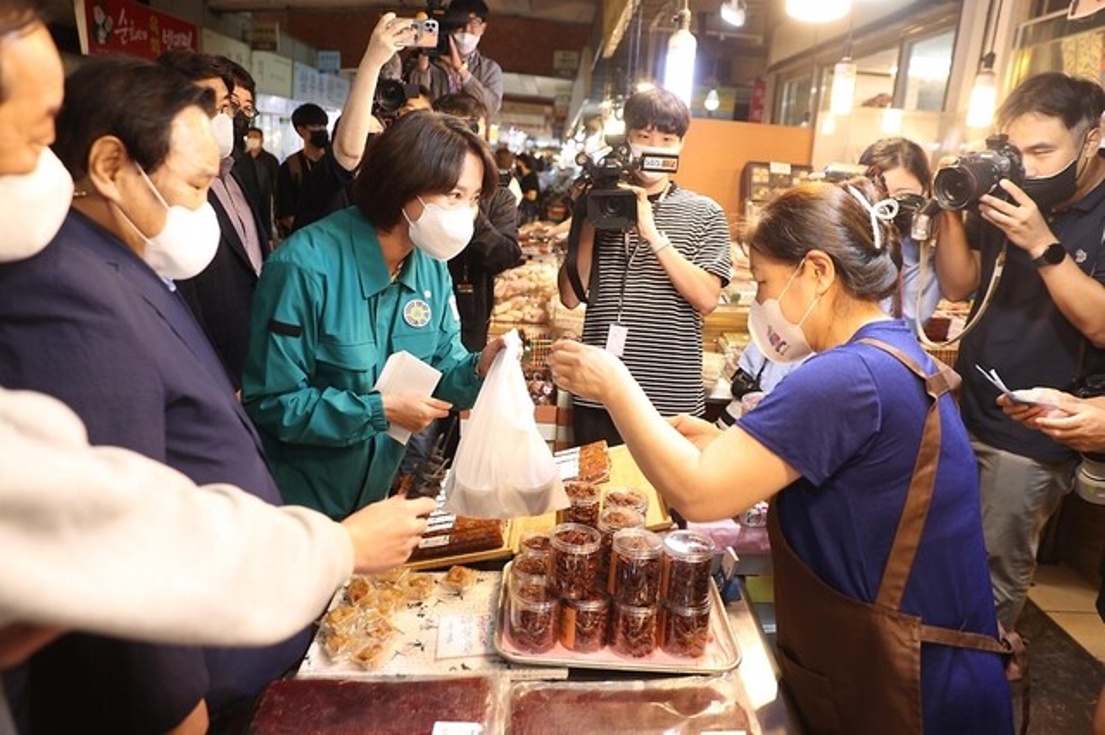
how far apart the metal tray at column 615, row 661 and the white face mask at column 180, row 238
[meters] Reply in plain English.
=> ~0.76m
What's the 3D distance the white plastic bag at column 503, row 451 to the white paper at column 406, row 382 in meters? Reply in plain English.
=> Estimated: 0.27m.
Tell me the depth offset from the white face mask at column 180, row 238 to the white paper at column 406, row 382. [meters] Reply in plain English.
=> Close to 0.36m.
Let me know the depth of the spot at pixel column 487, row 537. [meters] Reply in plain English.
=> Around 1.40m.
